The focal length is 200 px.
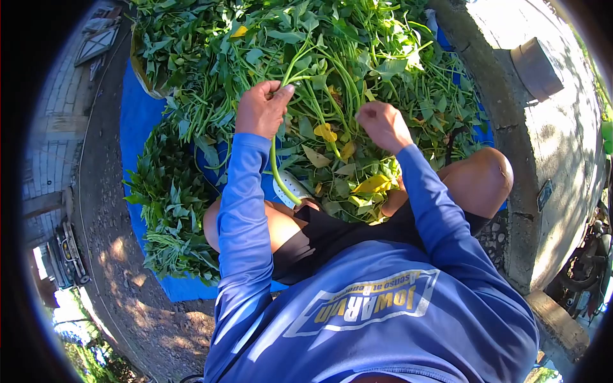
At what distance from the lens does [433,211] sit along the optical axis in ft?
1.049

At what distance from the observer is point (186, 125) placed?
626 mm

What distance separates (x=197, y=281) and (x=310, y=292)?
951mm

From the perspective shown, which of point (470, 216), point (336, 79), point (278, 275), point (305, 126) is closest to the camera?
point (470, 216)

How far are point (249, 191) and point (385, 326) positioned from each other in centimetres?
26.3

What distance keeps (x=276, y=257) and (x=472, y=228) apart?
435mm

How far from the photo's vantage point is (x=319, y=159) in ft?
2.173

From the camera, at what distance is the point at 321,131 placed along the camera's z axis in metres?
0.544

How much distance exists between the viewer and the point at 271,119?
27.7cm

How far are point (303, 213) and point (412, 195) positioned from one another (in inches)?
11.45

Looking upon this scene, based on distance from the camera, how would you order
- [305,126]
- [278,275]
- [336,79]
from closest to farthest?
[278,275]
[336,79]
[305,126]

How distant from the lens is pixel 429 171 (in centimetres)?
32.3

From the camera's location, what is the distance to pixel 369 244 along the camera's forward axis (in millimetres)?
350

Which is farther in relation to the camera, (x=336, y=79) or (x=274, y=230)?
(x=336, y=79)

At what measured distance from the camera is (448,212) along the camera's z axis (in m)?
0.306

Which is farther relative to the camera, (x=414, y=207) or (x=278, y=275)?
(x=278, y=275)

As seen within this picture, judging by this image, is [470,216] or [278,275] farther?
[278,275]

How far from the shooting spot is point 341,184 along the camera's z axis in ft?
2.251

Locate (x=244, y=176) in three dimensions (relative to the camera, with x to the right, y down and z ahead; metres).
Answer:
(-0.119, -0.031, 0.274)

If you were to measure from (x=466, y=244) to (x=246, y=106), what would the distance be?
0.431 metres

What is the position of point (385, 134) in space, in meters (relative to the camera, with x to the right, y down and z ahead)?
(0.115, -0.119, 0.345)

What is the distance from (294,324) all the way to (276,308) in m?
0.044

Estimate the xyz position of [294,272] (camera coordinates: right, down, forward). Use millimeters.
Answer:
(-72, 178, 442)
